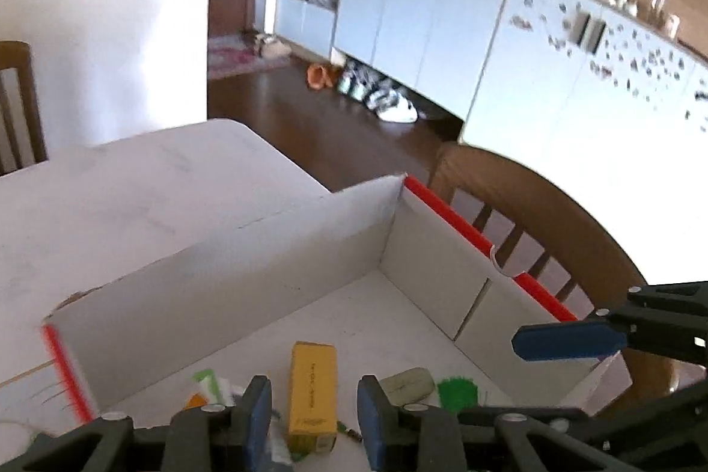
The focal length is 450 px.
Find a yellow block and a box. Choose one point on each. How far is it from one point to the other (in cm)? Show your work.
Yellow block: at (314, 376), depth: about 30.2 cm
Box: at (374, 270), depth: about 42.0 cm
Difference across the image: about 9.2 cm
Depth difference = 42.0 - 30.2 = 11.8 cm
Total distance = sqrt(difference across the image^2 + depth difference^2) = sqrt(9.2^2 + 11.8^2) = 15.0 cm
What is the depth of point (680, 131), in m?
1.171
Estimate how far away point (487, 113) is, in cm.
185.7
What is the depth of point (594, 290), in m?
0.495
